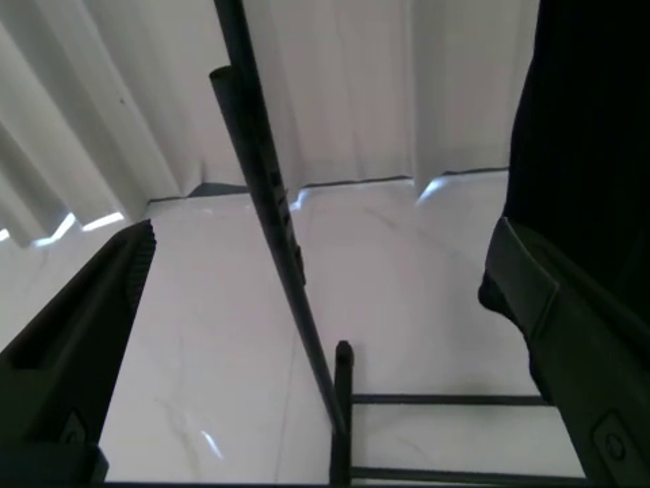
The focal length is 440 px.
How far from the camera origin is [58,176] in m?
1.325

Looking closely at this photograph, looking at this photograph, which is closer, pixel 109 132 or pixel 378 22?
pixel 378 22

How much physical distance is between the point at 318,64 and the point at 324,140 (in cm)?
23.4

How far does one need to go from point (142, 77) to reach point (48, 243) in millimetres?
672

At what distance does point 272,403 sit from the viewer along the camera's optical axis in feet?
3.058

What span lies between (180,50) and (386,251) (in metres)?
0.762

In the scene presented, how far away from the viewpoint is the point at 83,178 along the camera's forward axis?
4.399ft

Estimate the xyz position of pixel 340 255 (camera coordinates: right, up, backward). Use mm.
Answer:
(39, -32, -1201)

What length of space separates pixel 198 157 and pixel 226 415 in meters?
0.828

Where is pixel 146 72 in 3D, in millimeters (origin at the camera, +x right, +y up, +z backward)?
(-494, 476, -1181)

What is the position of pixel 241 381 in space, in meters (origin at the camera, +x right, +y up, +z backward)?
(-0.189, -0.311, -0.978)

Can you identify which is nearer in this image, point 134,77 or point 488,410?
point 488,410

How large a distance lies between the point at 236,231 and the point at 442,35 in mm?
758

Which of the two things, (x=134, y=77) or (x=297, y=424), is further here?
(x=134, y=77)

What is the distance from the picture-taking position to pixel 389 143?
1307 millimetres

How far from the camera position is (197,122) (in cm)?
130.1

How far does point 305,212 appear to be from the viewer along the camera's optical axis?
1.342 m

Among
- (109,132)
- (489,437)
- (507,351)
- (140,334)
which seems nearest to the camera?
(489,437)

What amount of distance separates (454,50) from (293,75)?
410 mm

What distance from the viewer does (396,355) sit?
3.186ft

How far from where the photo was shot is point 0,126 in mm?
1206

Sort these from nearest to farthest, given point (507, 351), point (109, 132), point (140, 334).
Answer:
point (507, 351) < point (140, 334) < point (109, 132)

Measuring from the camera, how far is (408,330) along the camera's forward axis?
101.2cm
